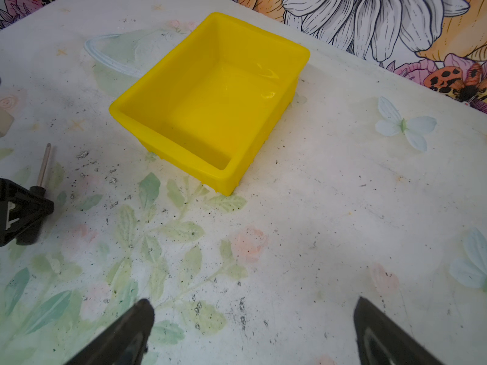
the screwdriver seen at (27,237) offset left or right:
Left 277 mm.
distance from camera to the screwdriver seen at (27,237):
252 mm.
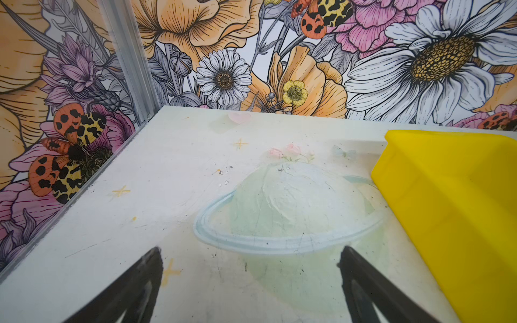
the printed butterfly seen at (54,172) offset left or right:
Left 289 mm.
distance from camera to the printed butterfly seen at (54,172):
267 mm.
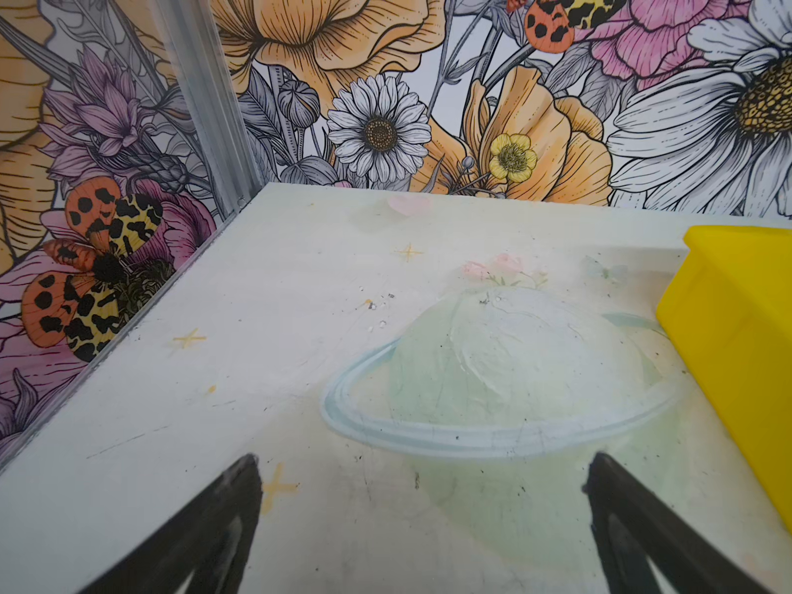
the printed butterfly seen at (69,304) offset left or right:
Left 287 mm.
distance from camera to the printed butterfly seen at (69,304):
269 mm.
